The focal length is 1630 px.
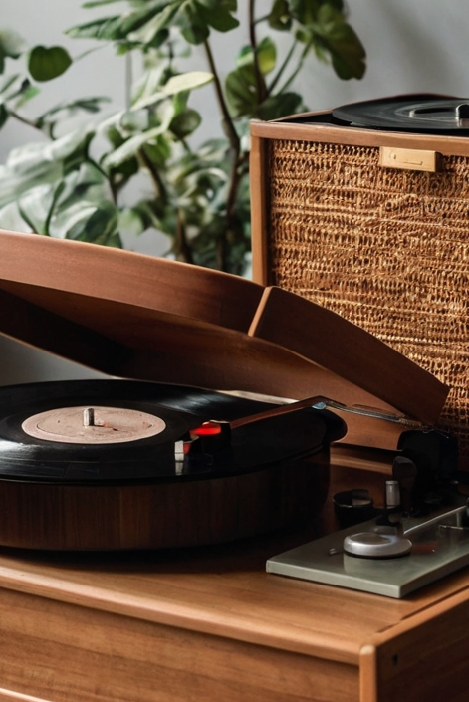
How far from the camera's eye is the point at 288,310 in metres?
1.28

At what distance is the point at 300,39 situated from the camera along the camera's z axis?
1.98 meters

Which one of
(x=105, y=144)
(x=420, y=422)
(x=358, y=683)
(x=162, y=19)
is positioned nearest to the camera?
(x=358, y=683)

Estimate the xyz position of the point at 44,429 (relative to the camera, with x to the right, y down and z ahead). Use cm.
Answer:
(-17, 7, 146)

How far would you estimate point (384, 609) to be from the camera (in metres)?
1.23

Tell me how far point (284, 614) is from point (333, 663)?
6cm

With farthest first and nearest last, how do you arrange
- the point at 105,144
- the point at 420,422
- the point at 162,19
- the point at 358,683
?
the point at 105,144
the point at 162,19
the point at 420,422
the point at 358,683

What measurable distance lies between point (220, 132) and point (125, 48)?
29 cm

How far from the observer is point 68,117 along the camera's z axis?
2316 millimetres

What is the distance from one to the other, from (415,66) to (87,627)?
1.00 meters

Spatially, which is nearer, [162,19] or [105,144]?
[162,19]

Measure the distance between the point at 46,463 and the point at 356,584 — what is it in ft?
0.92

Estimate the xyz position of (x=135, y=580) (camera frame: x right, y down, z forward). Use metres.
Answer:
(-0.08, 0.18, 1.31)

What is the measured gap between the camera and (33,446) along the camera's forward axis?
1405 millimetres

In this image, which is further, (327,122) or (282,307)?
(327,122)

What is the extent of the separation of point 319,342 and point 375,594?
0.67 ft

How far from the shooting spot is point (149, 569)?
1.34 meters

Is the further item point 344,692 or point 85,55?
point 85,55

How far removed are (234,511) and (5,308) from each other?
413 mm

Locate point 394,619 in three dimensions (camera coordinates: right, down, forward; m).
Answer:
(0.12, 0.20, 1.20)

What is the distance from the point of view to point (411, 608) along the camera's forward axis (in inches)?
48.4

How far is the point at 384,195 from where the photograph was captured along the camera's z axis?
1538 mm

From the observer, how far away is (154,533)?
1.33 m
